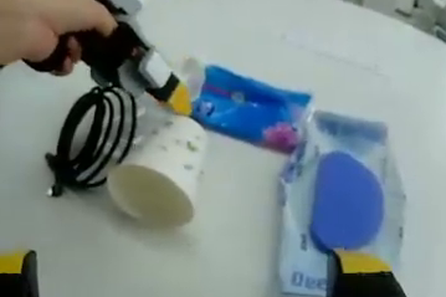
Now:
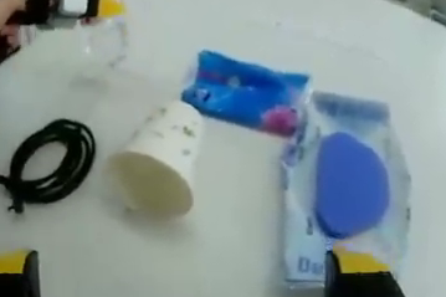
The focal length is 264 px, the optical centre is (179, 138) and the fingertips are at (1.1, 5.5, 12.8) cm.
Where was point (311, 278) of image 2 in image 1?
[303, 292]
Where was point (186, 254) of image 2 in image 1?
[186, 263]
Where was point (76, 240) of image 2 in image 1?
[77, 244]
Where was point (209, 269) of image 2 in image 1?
[207, 278]
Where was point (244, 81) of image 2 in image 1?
[248, 97]
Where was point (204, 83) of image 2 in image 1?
[208, 97]
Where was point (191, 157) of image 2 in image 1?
[193, 171]
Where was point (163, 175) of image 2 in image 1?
[165, 188]
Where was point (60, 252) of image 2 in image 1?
[59, 255]
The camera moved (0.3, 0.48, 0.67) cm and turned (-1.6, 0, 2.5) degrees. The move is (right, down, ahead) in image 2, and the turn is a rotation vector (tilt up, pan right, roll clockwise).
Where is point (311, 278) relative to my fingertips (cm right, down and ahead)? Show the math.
Match in image 1: (303, 292)
Lens distortion: too large to triangulate
Depth ~ 13.6 cm
Right of the camera ~ 8.4 cm
Down from the camera ~ 8.9 cm
From the fingertips = (right, down, depth) - fingertips = (8.4, 8.9, 13.6) - (1.1, 5.5, 12.8) = (7.3, 3.4, 0.8) cm
Between the fingers? no
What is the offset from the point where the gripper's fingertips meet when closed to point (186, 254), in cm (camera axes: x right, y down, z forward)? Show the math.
Match in image 1: (186, 263)
Lens distortion: too large to triangulate
Depth ~ 18.3 cm
Right of the camera ~ 0.6 cm
Down from the camera ~ 8.6 cm
From the fingertips = (right, down, depth) - fingertips = (0.6, 8.6, 18.3) - (1.1, 5.5, 12.8) = (-0.5, 3.1, 5.5) cm
Between the fingers? no
